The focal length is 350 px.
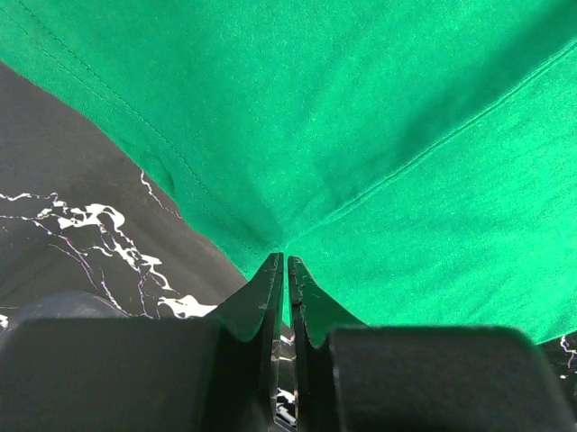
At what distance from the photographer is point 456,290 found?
20.4cm

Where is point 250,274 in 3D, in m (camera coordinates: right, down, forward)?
(-0.013, 0.018, 0.116)

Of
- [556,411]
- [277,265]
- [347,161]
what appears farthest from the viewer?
[347,161]

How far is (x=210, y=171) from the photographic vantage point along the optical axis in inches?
6.14

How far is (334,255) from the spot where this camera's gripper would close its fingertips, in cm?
4.4

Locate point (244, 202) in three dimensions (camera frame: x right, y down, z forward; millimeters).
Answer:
(-21, -8, 165)

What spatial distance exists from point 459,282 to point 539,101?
0.102m

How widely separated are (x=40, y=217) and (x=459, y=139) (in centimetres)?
19.6

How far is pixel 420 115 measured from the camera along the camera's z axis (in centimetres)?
14.8

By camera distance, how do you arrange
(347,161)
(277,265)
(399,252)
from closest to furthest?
1. (277,265)
2. (347,161)
3. (399,252)

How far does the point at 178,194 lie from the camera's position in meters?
0.160

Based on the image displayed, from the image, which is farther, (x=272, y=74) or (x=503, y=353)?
(x=272, y=74)

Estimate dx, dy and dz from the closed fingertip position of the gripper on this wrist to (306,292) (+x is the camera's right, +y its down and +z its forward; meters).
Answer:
(0.007, 0.002, -0.048)

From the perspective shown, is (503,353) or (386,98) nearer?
(503,353)

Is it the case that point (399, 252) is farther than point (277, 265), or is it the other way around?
point (399, 252)

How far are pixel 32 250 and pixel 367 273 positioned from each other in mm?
173

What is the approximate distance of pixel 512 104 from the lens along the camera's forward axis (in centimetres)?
14.8

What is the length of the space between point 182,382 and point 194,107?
12.4cm

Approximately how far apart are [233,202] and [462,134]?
0.108 m

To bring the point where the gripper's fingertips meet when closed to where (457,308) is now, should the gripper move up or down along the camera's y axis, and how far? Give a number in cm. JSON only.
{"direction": "down", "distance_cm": 3.5}

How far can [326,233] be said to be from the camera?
6.99 inches

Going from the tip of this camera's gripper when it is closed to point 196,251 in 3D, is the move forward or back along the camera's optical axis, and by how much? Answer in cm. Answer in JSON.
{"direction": "forward", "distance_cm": 3.1}

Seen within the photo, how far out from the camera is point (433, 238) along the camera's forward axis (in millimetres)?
182

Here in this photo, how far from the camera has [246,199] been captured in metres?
0.164

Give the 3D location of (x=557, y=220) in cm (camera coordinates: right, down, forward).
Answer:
(13.9, 0.0, 18.1)

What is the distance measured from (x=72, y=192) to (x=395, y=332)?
0.166 metres

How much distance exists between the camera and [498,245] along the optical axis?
0.188 m
